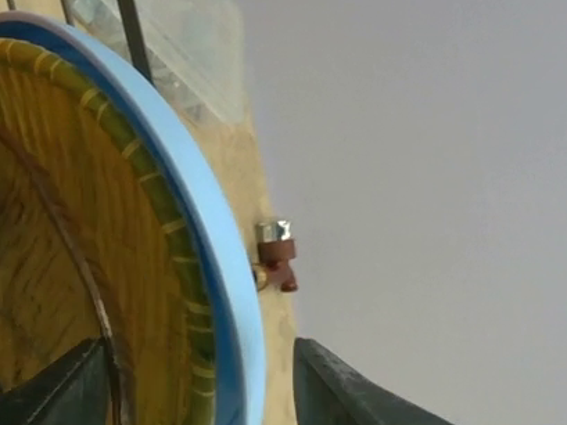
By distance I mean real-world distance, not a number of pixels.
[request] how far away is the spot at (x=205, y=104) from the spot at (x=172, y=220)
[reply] 38.5 cm
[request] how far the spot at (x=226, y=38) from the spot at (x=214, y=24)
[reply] 2.1 cm
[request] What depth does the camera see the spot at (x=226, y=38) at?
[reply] 57.2 cm
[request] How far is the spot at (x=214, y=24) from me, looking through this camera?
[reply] 55.7 cm
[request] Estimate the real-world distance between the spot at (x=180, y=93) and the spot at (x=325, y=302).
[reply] 31.7 cm
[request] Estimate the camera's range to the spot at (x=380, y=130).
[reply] 67.8 cm
